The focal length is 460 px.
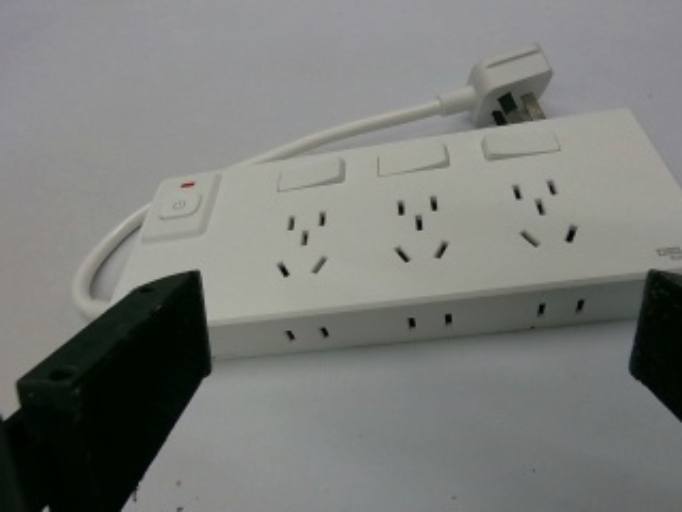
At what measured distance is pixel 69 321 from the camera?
0.216m

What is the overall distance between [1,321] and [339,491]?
0.183 meters

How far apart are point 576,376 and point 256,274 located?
4.58 inches

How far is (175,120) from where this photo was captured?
30.8 centimetres

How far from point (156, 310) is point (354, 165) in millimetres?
135

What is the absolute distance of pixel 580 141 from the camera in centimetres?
17.7

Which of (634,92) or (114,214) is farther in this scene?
(114,214)

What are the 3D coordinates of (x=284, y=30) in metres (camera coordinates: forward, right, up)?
(0.357, -0.043, 0.172)

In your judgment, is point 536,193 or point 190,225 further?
point 190,225

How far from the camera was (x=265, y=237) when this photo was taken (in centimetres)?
18.5

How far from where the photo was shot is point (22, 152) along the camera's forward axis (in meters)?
0.328

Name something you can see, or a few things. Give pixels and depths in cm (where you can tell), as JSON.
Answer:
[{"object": "cord", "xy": [352, 131]}, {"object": "strip", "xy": [427, 250], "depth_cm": 16.1}]

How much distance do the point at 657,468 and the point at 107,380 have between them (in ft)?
0.465

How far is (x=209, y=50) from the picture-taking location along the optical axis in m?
0.367

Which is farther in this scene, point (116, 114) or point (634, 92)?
point (116, 114)

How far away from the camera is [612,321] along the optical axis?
0.507 feet

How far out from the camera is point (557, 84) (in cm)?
24.2

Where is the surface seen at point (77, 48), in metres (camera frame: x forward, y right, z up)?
(0.435, -0.237, 0.188)
